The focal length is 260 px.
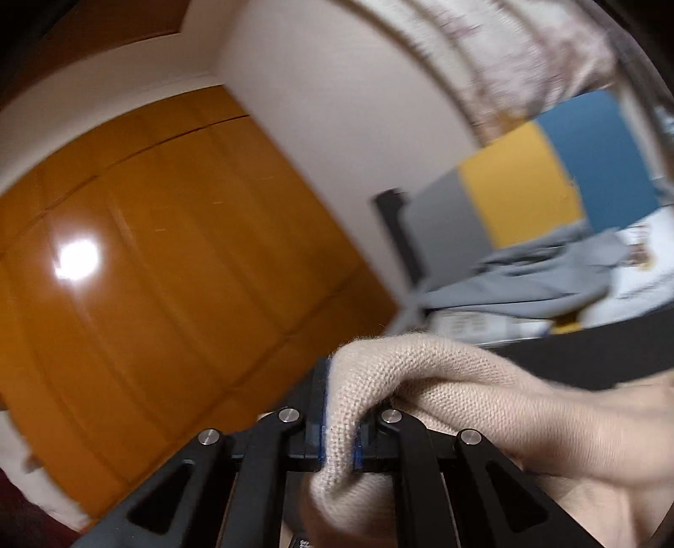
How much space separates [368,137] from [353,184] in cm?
31.0

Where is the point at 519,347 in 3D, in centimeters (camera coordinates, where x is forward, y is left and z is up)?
(42.5, -37.4, -10.6)

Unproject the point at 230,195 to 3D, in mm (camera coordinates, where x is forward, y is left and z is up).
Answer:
(1269, 582, 547)

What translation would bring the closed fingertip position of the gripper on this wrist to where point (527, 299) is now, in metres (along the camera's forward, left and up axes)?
(0.477, -0.556, 0.025)

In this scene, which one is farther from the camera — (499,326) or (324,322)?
(324,322)

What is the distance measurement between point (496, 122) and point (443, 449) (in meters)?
1.140

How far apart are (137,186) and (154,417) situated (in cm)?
113.0

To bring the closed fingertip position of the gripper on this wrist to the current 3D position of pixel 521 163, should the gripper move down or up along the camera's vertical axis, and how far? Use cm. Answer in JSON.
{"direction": "up", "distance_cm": 48.5}

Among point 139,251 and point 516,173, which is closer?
point 516,173

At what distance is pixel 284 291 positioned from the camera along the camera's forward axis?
1.321 meters

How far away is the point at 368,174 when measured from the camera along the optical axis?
1.314 metres

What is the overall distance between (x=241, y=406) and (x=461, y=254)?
1.161 metres

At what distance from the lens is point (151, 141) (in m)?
1.028

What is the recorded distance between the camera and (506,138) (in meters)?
0.662

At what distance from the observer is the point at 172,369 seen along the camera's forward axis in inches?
36.42

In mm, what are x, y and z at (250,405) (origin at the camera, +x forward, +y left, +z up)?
(1073, 394, -507)

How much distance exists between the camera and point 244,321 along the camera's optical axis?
116.5cm

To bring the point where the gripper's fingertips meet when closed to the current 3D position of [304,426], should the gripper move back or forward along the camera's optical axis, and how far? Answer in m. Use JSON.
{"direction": "back", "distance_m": 0.054}

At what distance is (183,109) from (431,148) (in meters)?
1.573

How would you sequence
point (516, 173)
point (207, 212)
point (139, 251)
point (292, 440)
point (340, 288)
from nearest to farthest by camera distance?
point (292, 440), point (516, 173), point (139, 251), point (207, 212), point (340, 288)

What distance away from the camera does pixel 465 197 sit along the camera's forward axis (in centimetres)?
85.0

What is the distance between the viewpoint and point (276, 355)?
120.9 centimetres

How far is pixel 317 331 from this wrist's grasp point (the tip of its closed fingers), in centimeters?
124.8

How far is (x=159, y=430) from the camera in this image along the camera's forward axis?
0.820 m

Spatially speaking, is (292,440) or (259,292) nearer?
(292,440)

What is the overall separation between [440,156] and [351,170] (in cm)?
53.3

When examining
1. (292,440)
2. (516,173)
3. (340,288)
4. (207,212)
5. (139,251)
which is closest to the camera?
(292,440)
